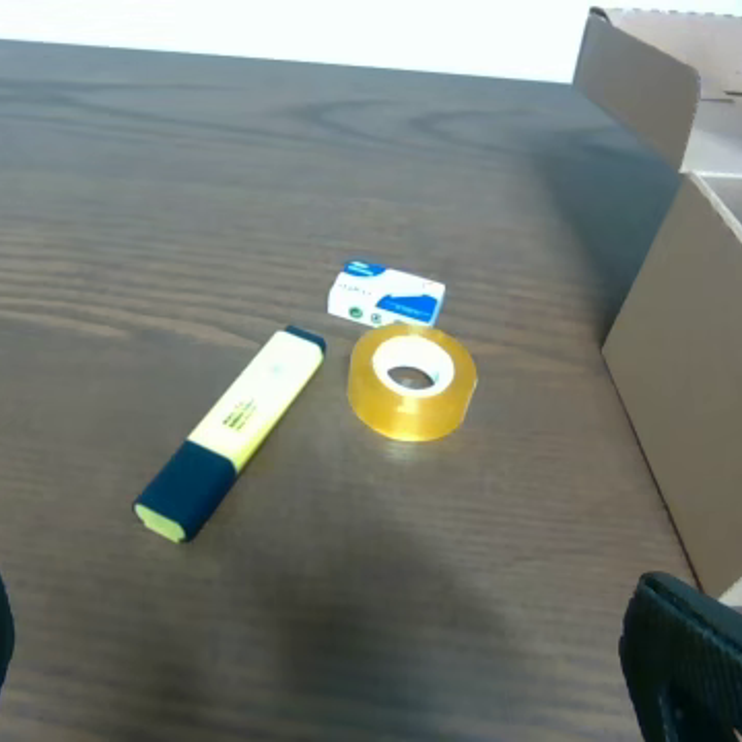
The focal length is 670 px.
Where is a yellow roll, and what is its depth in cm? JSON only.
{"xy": [405, 413], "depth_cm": 28.1}
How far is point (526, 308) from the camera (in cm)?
35.5
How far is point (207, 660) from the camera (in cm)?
21.9
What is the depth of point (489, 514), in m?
0.265
